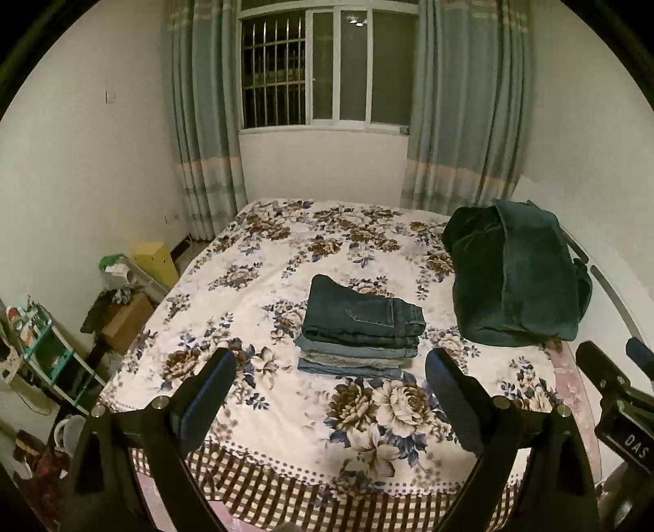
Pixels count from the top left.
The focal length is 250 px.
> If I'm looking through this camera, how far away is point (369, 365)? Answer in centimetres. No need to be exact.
69
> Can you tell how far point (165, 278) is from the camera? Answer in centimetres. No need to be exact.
154
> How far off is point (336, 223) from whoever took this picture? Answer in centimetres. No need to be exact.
140
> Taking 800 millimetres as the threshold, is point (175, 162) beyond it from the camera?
Yep
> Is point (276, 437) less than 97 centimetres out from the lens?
Yep
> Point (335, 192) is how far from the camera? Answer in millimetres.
1843
